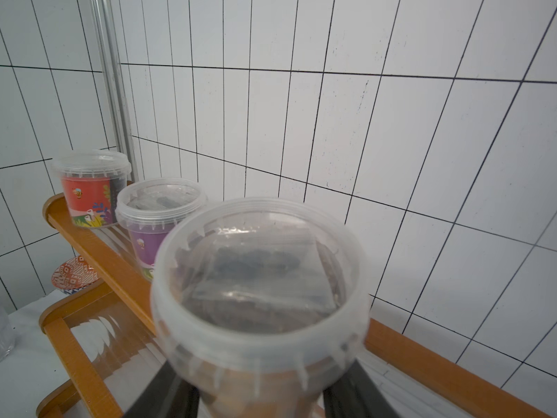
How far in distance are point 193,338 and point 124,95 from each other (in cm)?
71.4

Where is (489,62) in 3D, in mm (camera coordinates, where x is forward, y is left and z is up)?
(267, -223, 145)

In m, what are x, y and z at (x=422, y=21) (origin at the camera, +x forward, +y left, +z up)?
(0.279, -0.163, 0.198)

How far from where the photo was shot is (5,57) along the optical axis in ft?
1.306

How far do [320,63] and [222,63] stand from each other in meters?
0.186

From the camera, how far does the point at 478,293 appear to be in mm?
348

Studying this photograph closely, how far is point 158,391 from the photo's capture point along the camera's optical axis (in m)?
0.062

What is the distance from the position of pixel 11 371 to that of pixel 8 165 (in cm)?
36.2

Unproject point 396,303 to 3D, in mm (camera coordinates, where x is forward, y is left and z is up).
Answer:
(411, -197, -148)

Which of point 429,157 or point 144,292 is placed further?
point 429,157

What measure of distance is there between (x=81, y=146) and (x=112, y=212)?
1.486 feet

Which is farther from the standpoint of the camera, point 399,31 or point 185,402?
point 399,31

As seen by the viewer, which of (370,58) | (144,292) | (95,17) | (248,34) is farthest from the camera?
(95,17)

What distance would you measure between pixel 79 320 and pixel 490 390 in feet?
1.387

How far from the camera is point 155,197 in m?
0.186

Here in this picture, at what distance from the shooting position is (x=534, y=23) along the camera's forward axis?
0.245 meters

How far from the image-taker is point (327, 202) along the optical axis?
411mm

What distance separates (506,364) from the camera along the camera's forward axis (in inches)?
14.23

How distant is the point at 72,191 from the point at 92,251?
0.065 metres

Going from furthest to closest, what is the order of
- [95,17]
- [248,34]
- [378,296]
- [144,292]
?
1. [95,17]
2. [378,296]
3. [248,34]
4. [144,292]

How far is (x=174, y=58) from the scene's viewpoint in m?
0.467

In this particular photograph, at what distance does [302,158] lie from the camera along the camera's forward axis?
405mm

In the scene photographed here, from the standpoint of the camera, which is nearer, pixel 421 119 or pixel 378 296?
pixel 421 119
